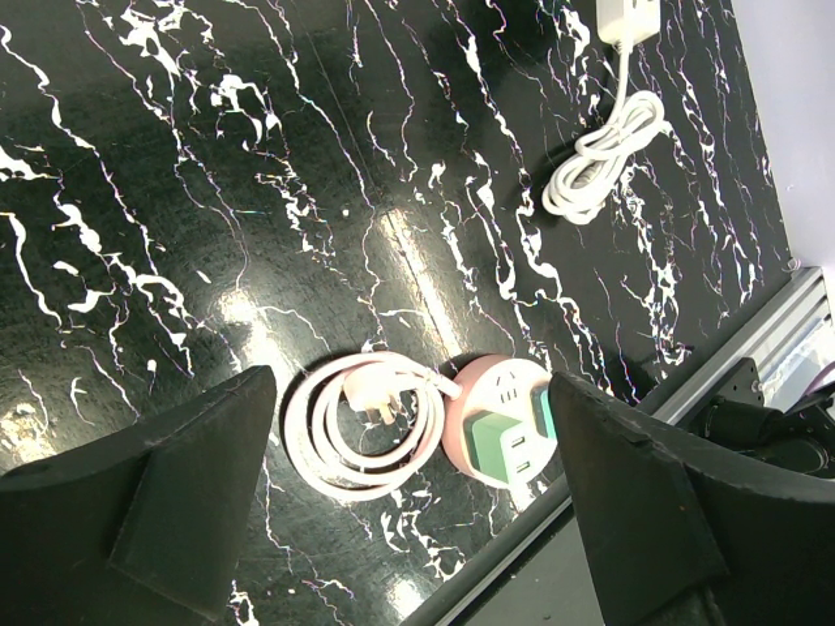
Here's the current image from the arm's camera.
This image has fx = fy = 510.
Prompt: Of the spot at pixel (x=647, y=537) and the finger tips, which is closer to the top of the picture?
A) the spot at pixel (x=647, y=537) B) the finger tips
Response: B) the finger tips

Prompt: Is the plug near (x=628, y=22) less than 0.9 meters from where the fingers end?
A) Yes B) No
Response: A) Yes

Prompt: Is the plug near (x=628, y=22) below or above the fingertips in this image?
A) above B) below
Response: A) above

